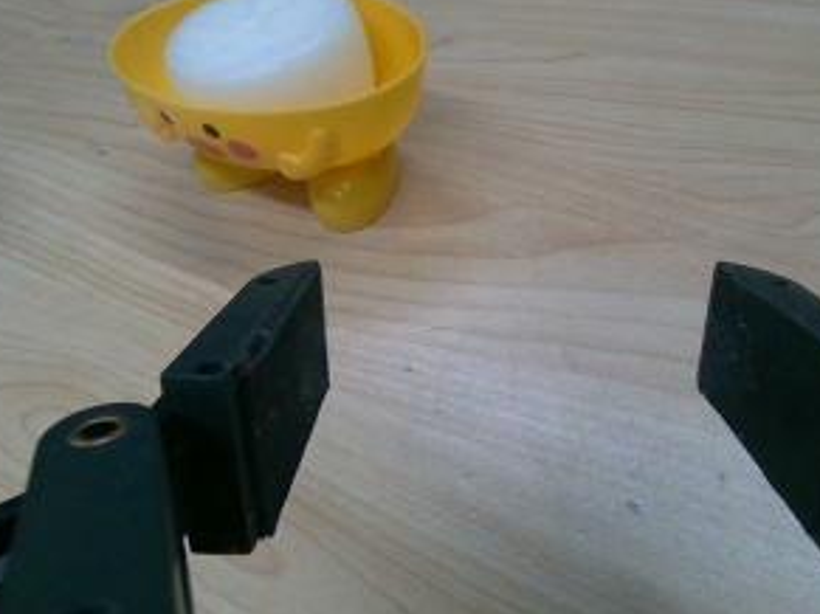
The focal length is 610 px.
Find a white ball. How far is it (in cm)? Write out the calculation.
Position in the image: (269, 49)
Opposite edges: (167, 43), (367, 43)
Span in pixels = 367 - 167 = 200 px
Real span ≈ 6.3 cm
Depth = focal length × real span / span in pixels = 610 × 6.3 / 200 = 19.2 cm
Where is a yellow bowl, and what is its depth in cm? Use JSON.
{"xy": [325, 145], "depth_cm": 18.1}
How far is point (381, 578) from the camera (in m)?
0.144
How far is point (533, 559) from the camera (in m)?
0.141
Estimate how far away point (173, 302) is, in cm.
21.0
